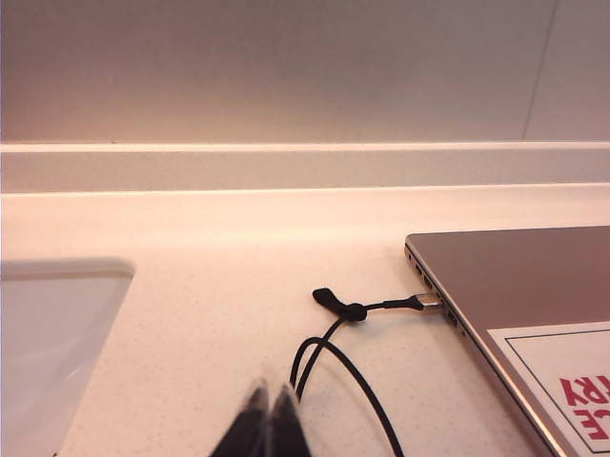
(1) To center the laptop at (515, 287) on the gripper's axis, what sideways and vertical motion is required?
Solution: right by 15.0 centimetres; down by 10.5 centimetres
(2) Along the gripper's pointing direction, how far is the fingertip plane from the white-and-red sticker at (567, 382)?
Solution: 9.7 centimetres
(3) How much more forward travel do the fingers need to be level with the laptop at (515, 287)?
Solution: 18.6 centimetres
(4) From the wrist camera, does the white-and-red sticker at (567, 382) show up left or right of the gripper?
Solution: right
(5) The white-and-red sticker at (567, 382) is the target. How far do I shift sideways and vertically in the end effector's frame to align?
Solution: right by 14.1 centimetres; down by 10.1 centimetres
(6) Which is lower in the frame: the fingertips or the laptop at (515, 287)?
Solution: the fingertips
